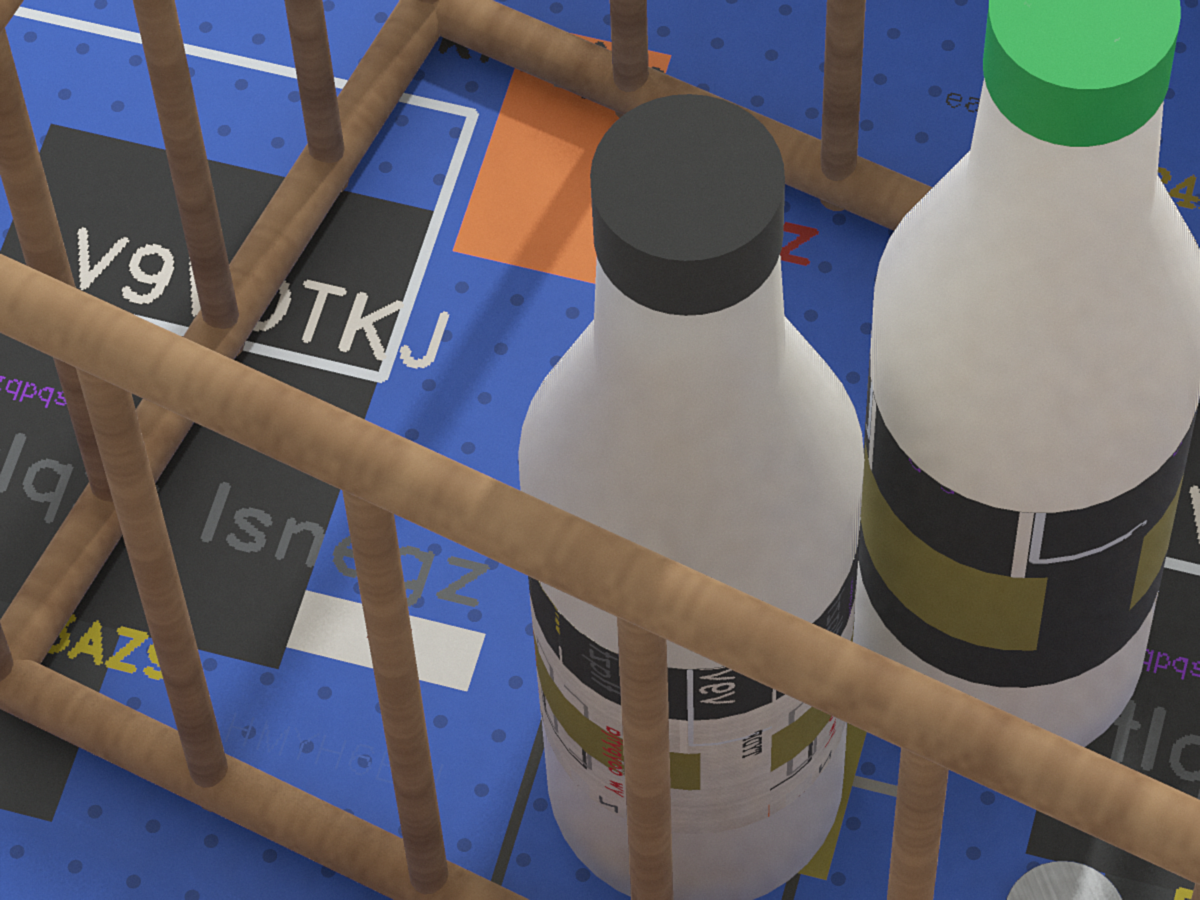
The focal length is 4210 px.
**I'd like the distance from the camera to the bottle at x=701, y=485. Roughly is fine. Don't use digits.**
six hundred ninety-seven millimetres

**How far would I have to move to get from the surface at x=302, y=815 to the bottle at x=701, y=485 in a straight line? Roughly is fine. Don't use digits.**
one hundred seventy-two millimetres

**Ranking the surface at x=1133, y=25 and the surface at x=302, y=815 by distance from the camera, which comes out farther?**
the surface at x=302, y=815

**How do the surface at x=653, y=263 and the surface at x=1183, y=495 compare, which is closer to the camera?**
the surface at x=653, y=263

